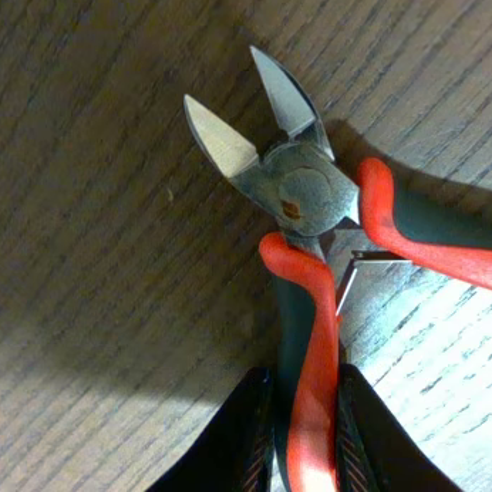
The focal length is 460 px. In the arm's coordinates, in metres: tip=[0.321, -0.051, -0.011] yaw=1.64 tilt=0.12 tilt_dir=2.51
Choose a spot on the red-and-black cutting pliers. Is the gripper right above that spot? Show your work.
Red-and-black cutting pliers: pixel (310, 408)
Going straight down, the gripper lands at: (294, 403)
Error right in the picture ~ 0.002 m
Error up in the picture ~ 0.005 m
Picture right, in the arm's axes = (cos(yaw), sin(yaw)) = (cos(1.64), sin(1.64)) = (-0.069, 0.998)
Picture up, in the arm's axes = (-sin(yaw), cos(yaw)) = (-0.998, -0.069)
Move = error right * picture right + error up * picture up = 0.002 * (-0.069, 0.998) + 0.005 * (-0.998, -0.069) = (-0.005, 0.002) m
Target = tip + move = (0.321, -0.051) + (-0.005, 0.002) = (0.316, -0.049) m
Distance to move = sqrt((-0.005)**2 + 0.002**2) = 0.005 m
Lined up (within 0.02 m)? 0.005 < 0.02, so yes
